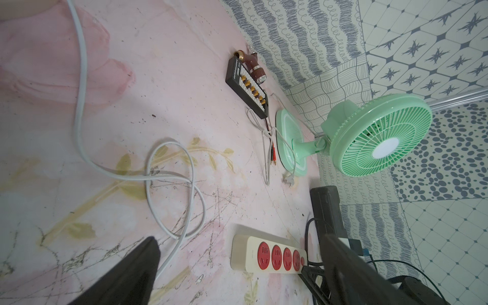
[request] Which direction, right or left, would you tug the green fan at 373,132 to get it nearer the middle of the image?
[reply] Left.
[request] Is a leftward move in the image the correct choice for getting from the cream power strip at 258,254 to the green fan at 373,132?
[reply] No.
